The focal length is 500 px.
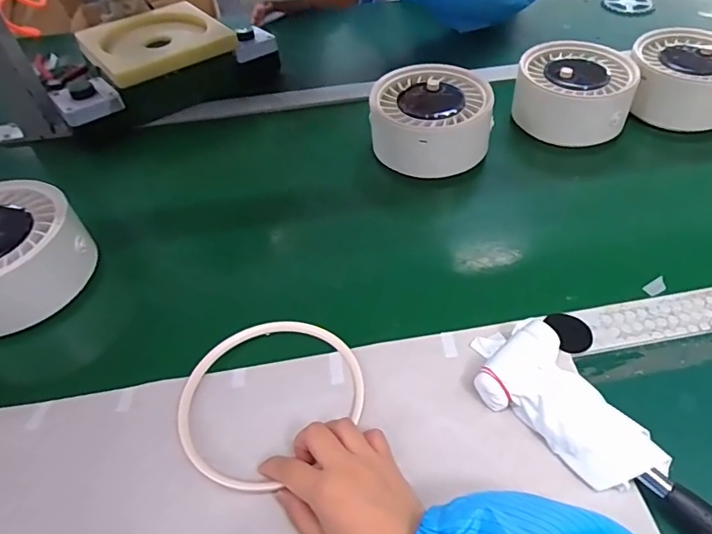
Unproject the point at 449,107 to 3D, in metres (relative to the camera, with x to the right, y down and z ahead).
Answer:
(0.107, -0.182, 0.555)

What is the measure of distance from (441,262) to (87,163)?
0.47m

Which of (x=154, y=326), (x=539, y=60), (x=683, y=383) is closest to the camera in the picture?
(x=683, y=383)

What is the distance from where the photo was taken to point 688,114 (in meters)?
0.58

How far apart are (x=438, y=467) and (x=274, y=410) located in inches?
5.05

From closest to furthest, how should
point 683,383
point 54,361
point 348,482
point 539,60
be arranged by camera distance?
point 348,482
point 683,383
point 54,361
point 539,60

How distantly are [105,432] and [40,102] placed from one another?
0.49m

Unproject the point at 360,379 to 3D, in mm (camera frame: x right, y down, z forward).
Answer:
(4, 88, 405)

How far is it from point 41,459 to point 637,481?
424mm

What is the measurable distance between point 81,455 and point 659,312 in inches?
18.89

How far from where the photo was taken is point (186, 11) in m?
0.74

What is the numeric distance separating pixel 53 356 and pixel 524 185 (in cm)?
56.2

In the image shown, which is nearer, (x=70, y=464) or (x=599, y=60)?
(x=70, y=464)

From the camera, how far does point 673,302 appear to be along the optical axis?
0.43 meters

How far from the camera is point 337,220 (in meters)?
0.64

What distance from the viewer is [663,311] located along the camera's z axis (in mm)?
424

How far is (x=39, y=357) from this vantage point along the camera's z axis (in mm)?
485

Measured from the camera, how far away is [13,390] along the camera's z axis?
1.637 feet

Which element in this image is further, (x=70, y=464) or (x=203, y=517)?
(x=70, y=464)

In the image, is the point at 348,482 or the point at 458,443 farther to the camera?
the point at 458,443

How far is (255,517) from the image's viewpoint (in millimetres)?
346

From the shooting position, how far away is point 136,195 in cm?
70.0

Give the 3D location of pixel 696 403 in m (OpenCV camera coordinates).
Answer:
(0.258, 0.103, 0.371)
